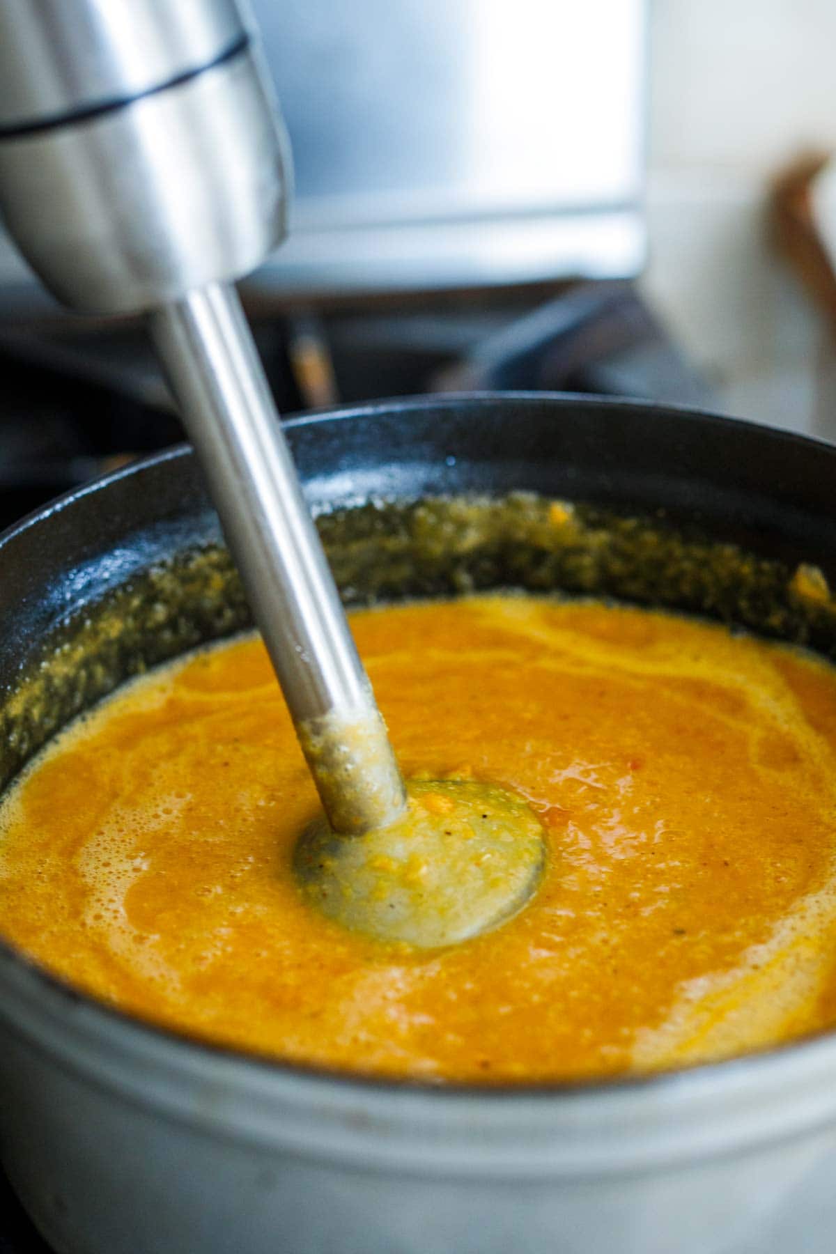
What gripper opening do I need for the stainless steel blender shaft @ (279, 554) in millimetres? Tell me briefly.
22 millimeters wide.

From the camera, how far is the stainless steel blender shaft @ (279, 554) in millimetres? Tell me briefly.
Depth: 556 millimeters.

